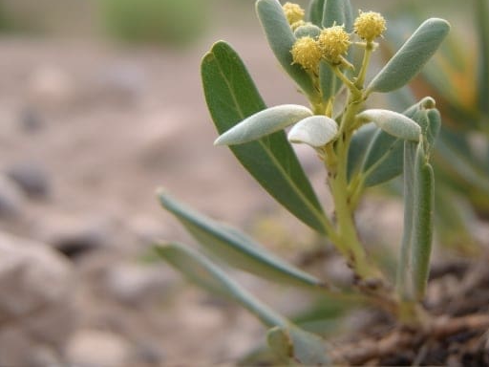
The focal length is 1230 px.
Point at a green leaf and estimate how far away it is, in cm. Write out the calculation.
Position in the image: (264, 151)
Edges: (206, 53), (323, 233)
Size in the image = sqrt((323 - 206)**2 + (233 - 53)**2) = 215 px
Physical size ~ 6.7 cm
Distance from the camera = focal length * physical size / size in the image = 1230 * 6.7 / 215 = 38.3 cm
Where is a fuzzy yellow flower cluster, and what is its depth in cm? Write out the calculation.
Position in the image: (329, 38)
Edges: (292, 46), (385, 27)
Size in the image = sqrt((385 - 292)**2 + (46 - 27)**2) = 95 px
Physical size ~ 2.7 cm
Distance from the camera = focal length * physical size / size in the image = 1230 * 2.7 / 95 = 35.0 cm
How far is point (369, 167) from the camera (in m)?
0.39
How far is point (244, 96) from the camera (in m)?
0.37
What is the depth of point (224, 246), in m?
0.40
